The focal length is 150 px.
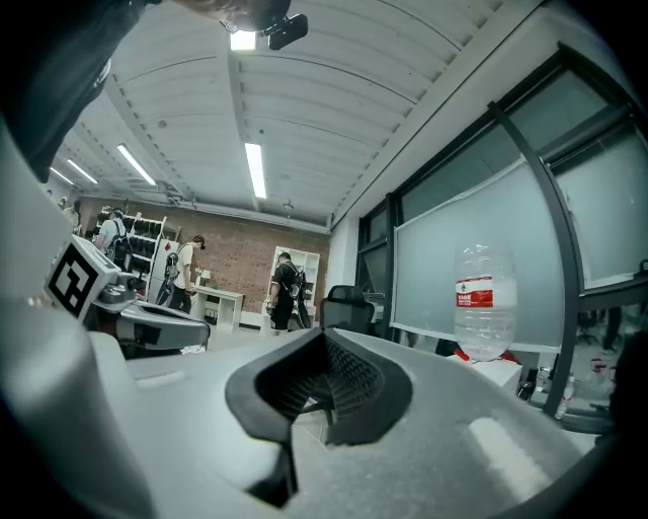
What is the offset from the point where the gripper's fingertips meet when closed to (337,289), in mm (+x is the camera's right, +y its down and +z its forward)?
(128, 274, 1316)

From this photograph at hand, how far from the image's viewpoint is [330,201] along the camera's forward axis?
291.0 centimetres

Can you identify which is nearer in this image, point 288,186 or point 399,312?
point 399,312

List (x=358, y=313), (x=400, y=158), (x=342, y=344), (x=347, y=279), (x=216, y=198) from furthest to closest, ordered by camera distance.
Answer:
(x=216, y=198) → (x=347, y=279) → (x=400, y=158) → (x=358, y=313) → (x=342, y=344)

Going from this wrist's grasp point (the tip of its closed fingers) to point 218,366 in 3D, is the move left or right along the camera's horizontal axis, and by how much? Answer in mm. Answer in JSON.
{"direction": "left", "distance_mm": 40}

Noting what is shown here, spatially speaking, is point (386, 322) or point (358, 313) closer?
point (358, 313)

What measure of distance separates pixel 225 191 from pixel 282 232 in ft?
5.103

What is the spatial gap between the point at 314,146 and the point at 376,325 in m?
2.679

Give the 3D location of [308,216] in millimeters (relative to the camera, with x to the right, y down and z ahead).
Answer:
(-393, -914, 3561)

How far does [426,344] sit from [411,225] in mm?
1276

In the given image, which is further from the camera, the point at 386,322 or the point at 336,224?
the point at 336,224

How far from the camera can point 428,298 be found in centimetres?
124.1

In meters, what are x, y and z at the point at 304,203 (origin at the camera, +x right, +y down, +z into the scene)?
(-0.428, -1.073, 3.075)

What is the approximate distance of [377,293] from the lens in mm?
1959

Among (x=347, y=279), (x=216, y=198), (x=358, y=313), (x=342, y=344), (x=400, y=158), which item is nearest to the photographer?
(x=342, y=344)

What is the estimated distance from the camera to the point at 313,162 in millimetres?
2009

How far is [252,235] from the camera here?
3.301 m

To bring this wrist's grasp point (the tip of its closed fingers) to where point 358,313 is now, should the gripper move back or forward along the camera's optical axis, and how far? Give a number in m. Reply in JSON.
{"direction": "forward", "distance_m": 1.191}

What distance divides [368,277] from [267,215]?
238.5 cm

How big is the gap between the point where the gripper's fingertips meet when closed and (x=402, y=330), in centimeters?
186.0

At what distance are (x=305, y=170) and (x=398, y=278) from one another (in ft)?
6.664

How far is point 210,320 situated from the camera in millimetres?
2617

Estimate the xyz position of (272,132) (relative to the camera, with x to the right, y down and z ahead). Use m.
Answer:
(-0.642, -1.514, 1.541)

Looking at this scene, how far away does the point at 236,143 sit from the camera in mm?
1626

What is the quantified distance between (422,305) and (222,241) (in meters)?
3.815

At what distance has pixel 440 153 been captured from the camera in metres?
1.185

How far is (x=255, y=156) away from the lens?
5.021 ft
